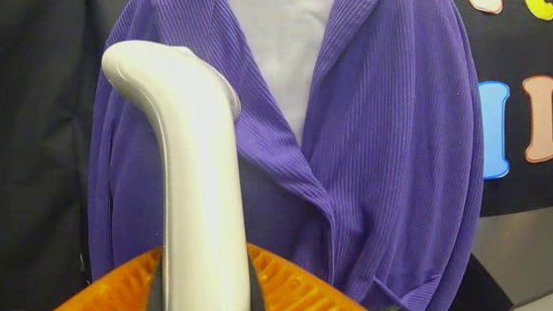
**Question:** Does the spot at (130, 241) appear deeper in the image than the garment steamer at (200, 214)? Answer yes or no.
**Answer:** Yes

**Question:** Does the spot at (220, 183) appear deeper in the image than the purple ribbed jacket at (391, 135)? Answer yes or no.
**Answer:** No

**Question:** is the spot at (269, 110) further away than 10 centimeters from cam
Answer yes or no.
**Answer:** Yes

